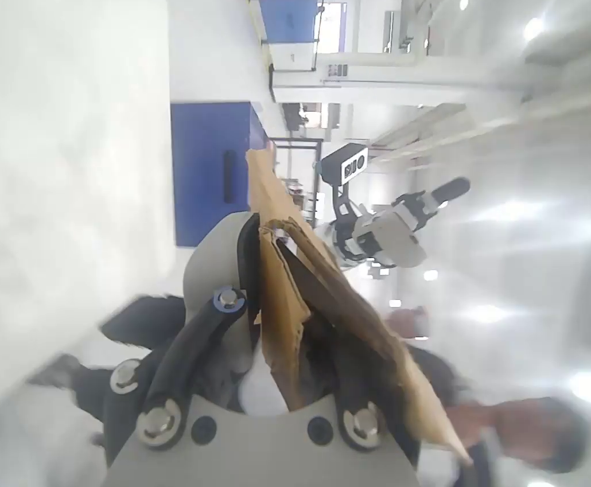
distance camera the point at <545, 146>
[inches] about 193.8 in
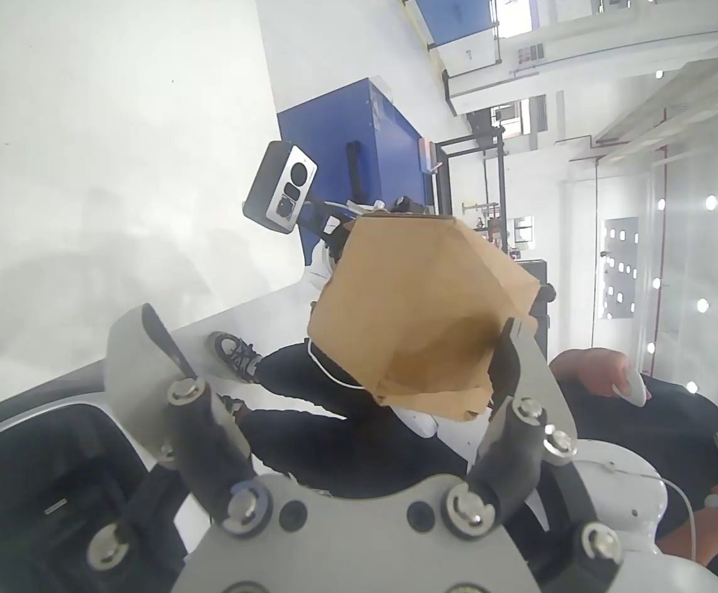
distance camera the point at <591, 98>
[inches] about 219.1 in
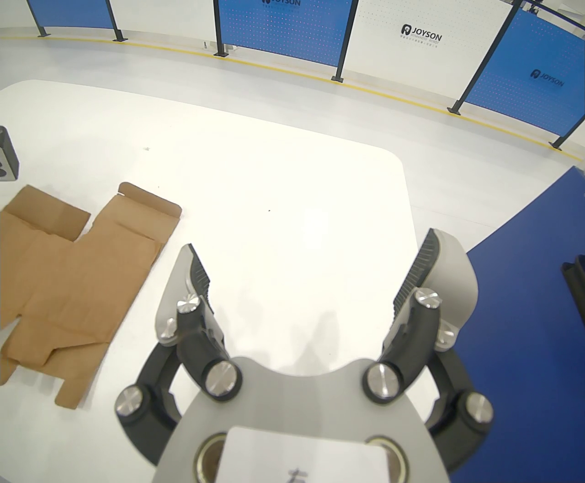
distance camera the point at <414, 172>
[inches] about 70.2 in
